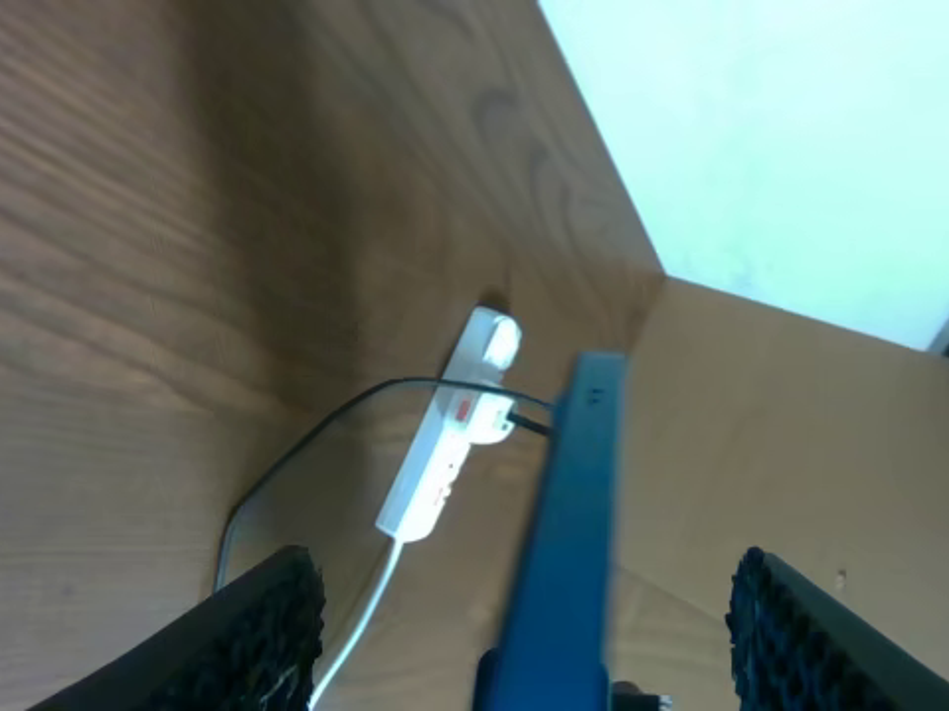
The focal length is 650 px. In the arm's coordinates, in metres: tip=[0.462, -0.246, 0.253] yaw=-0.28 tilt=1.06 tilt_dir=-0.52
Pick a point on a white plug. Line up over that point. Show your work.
White plug: pixel (465, 415)
Going straight down, the gripper lands: left of the image
Error right in the image ~ 0.245 m
Error up in the image ~ -0.265 m
Image right, in the arm's axes = (cos(yaw), sin(yaw)) = (cos(-0.28), sin(-0.28)) = (0.961, -0.276)
Image up, in the arm's axes = (-sin(yaw), cos(yaw)) = (0.276, 0.961)
Move = error right * image right + error up * image up = 0.245 * (0.961, -0.276) + (-0.265) * (0.276, 0.961) = (0.162, -0.322) m
Target = tip + move = (0.462, -0.246) + (0.162, -0.322) = (0.624, -0.568) m
Length of the move = sqrt(0.162**2 + (-0.322)**2) = 0.360 m
Lined up before moving (within 0.02 m)? 0.360 >= 0.02, so no
